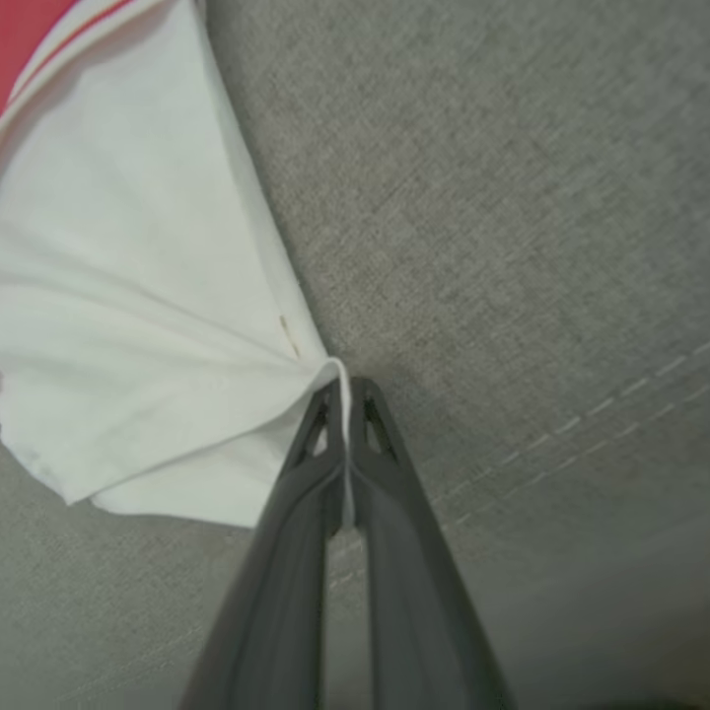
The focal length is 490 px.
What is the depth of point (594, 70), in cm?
7.1
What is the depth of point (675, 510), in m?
0.081
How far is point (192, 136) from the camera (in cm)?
10.8
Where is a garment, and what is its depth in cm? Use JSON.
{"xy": [143, 358], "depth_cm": 12.0}
